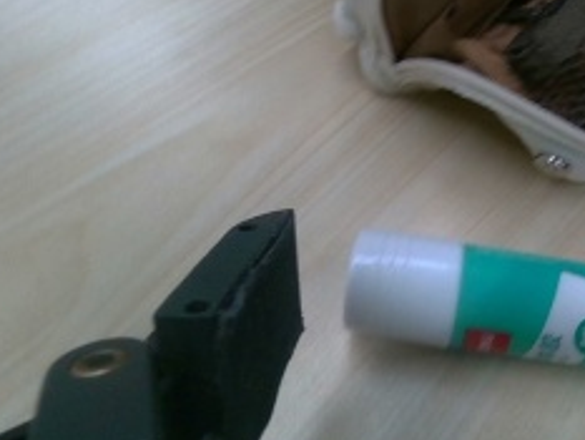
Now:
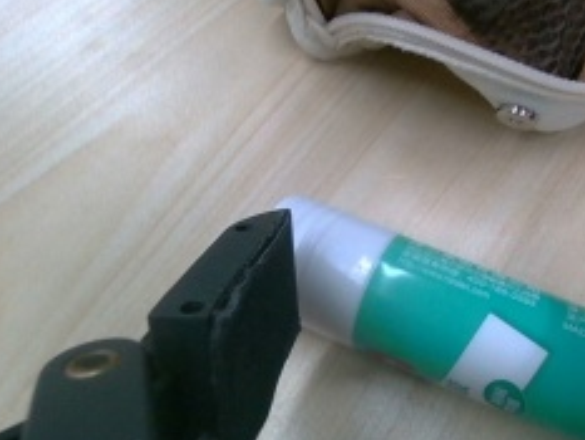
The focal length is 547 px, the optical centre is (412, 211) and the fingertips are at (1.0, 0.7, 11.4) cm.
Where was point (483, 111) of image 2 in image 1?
[521, 156]
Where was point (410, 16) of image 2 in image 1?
[472, 67]
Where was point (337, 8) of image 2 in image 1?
[407, 52]
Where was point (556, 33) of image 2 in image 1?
out of view
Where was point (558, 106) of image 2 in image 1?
out of view
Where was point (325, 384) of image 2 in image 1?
[360, 373]
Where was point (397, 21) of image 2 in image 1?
[460, 70]
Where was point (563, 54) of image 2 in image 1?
out of view
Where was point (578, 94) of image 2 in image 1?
out of view
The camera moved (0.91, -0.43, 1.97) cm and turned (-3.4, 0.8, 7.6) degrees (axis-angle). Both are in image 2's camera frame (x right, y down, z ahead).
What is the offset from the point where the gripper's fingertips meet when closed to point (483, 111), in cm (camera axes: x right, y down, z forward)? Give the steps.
Match in image 1: (521, 156)
Lens distortion: small
With the camera's turn undone = (521, 156) rotated by (3.4, -0.8, -7.6) degrees = (504, 110)
Shift in x = 504 - 483 = 21 px
Pixels from centre = 504 - 412 = 92 px
Depth = (focal length * move right - pixels from centre * move ahead) / shift = (547 * 0.91 - 92 * 1.97) / 21 = (497.77 - 181.24) / 21 = 316.53 / 21 = 15.1 cm
Right of the camera = (x - centre x) * depth / focal length = (483 - 412) * 15.1 / 547 = 2.0 cm
Down from the camera = (y - centre y) * depth / focal length = (111 - 211) * 15.1 / 547 = -2.8 cm
From the fingertips = (right, down, depth) - fingertips = (2.0, -2.8, 15.1) - (1.0, 0.7, 11.4) = (1.0, -3.5, 3.7) cm
Is that point where the fingertips would close? no
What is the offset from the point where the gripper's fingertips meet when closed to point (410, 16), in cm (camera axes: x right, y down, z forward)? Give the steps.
Match in image 1: (472, 67)
Lens distortion: small
With the camera's turn undone = (472, 67) rotated by (3.4, -0.8, -7.6) degrees = (443, 26)
Shift in x = 443 - 410 = 33 px
Pixels from centre = 443 - 412 = 31 px
Depth = (focal length * move right - pixels from centre * move ahead) / shift = (547 * 0.91 - 31 * 1.97) / 33 = (497.77 - 61.07) / 33 = 436.7 / 33 = 13.2 cm
Right of the camera = (x - centre x) * depth / focal length = (410 - 412) * 13.2 / 547 = 0.0 cm
Down from the camera = (y - centre y) * depth / focal length = (16 - 211) * 13.2 / 547 = -4.7 cm
From the fingertips = (right, down, depth) - fingertips = (0.0, -4.7, 13.2) - (1.0, 0.7, 11.4) = (-1.0, -5.4, 1.8) cm
Is that point where the fingertips would close? no
